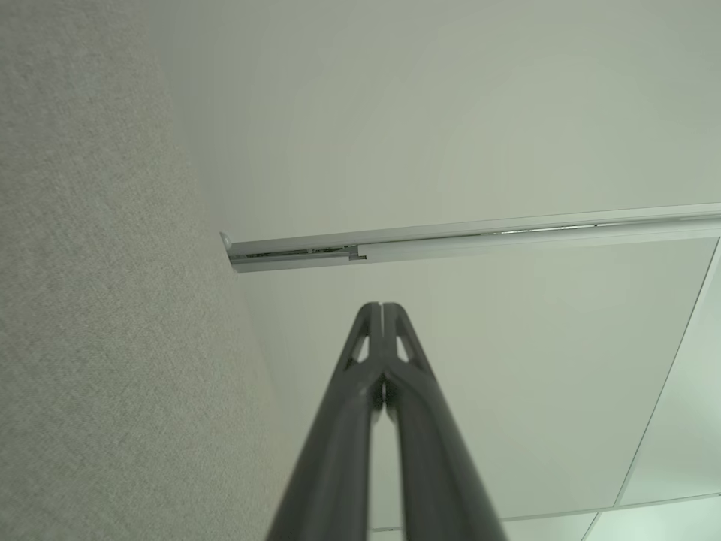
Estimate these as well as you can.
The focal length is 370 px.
What's the camera depth reading for the spot at (686, 197) in m? -> 0.627 m
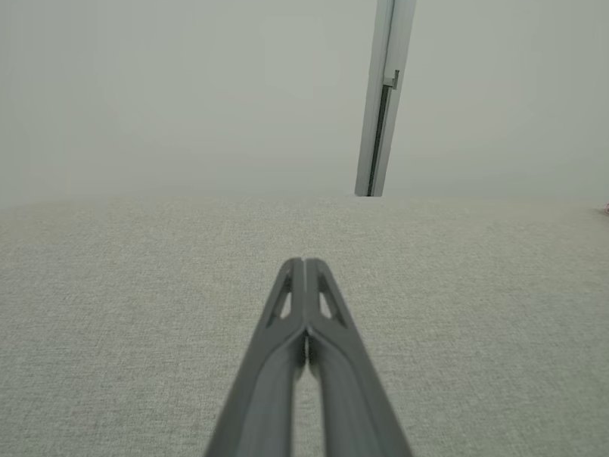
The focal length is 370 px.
What's the camera depth reading for the spot at (262, 105) in m? -> 0.751 m
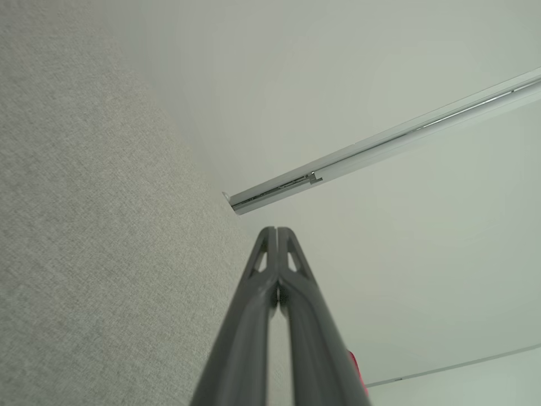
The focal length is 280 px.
What's the camera depth reading for the spot at (310, 232) in m? -> 0.844 m
